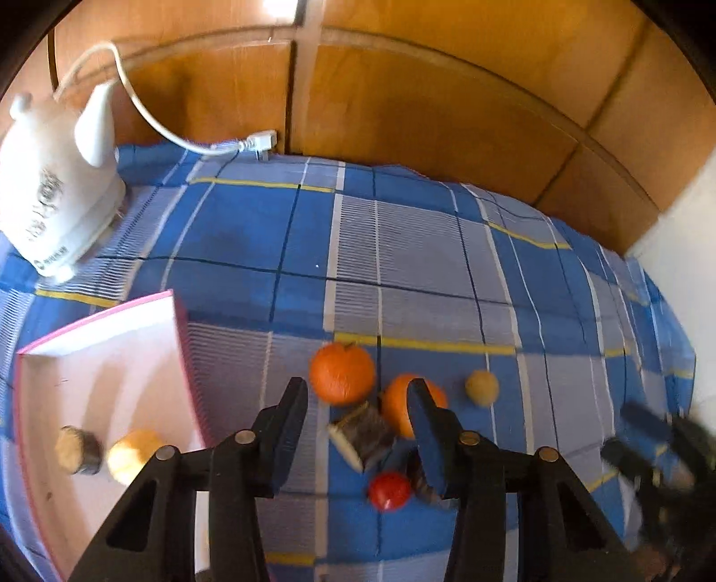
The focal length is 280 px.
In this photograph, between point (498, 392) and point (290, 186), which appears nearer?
point (498, 392)

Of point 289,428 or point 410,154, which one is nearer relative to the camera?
point 289,428

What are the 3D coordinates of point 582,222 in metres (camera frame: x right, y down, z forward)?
(0.435, -0.174, 0.374)

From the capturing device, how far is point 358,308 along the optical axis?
0.210 meters

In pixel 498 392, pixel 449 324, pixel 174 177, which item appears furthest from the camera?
pixel 174 177

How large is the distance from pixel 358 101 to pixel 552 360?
1.158 feet

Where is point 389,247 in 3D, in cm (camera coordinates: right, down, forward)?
(3.0, -5.9, 24.5)

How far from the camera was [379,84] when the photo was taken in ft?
0.743

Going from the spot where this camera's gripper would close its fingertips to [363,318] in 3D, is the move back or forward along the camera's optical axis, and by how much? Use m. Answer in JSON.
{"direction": "forward", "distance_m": 0.077}

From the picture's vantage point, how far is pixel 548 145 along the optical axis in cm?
26.3

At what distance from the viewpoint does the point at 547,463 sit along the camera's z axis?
0.190 ft

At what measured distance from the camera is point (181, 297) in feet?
0.588

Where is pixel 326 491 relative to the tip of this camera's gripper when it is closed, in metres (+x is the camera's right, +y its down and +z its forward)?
(-0.018, 0.077, 0.015)

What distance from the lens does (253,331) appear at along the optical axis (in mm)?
183

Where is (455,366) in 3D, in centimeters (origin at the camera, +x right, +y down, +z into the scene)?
(7.9, 4.3, 20.5)

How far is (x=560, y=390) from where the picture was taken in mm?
213

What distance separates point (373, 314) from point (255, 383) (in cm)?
10.1

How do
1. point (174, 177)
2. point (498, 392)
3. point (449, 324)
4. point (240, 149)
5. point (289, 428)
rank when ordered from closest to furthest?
1. point (289, 428)
2. point (498, 392)
3. point (449, 324)
4. point (174, 177)
5. point (240, 149)

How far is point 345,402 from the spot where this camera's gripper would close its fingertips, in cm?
3.0

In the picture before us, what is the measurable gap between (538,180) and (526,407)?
0.338 metres

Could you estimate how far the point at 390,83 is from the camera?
8.80 inches

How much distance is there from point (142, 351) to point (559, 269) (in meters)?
0.460

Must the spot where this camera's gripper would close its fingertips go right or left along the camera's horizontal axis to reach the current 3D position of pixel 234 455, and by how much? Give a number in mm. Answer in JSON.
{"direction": "left", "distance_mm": 32}

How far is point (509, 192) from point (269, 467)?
0.450m

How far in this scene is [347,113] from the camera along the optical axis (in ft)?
0.856

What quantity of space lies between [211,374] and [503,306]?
10.19 inches

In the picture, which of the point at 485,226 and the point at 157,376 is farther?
the point at 485,226
